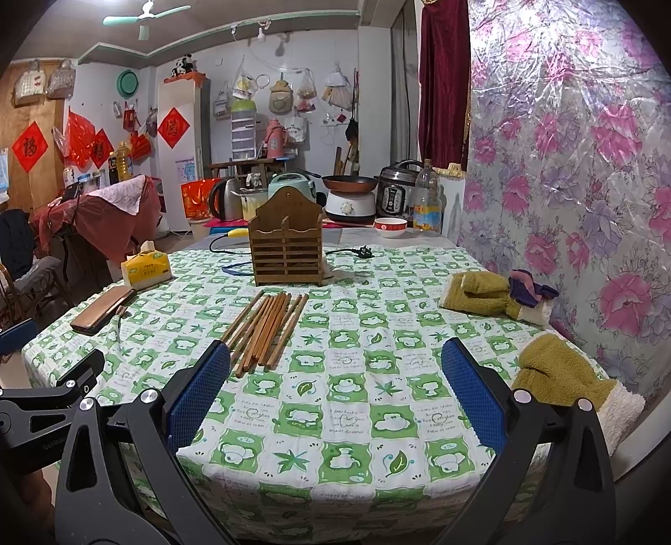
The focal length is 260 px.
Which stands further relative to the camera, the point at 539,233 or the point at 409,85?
the point at 409,85

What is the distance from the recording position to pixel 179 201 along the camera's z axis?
235.4 centimetres

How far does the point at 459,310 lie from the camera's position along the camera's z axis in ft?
1.337

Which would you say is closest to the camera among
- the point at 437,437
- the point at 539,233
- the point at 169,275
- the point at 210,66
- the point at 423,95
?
the point at 437,437

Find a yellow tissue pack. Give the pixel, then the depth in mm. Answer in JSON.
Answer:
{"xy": [146, 268], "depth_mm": 478}

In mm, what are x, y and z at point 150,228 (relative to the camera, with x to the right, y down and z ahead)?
(-1614, -349, 1806)

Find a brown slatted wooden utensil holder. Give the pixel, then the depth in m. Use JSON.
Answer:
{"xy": [287, 245], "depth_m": 0.495}

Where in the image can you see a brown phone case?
[102,310]

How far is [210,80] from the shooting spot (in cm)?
202.1

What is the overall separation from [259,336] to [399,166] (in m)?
1.017

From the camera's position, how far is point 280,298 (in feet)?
1.510

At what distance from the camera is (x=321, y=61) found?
1.986m

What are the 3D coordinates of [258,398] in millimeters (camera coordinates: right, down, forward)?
(-82, 138, 241)

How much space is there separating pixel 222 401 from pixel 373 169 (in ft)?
8.012

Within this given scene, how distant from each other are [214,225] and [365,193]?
2.407 ft

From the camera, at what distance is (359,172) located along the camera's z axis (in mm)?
2376

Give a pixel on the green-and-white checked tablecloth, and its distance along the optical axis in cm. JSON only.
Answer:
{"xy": [357, 398], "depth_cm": 24.7}

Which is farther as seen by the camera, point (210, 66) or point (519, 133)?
point (210, 66)

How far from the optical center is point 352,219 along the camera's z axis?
3.524 ft

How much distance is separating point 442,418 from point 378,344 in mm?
142

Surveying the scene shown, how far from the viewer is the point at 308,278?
52.2cm
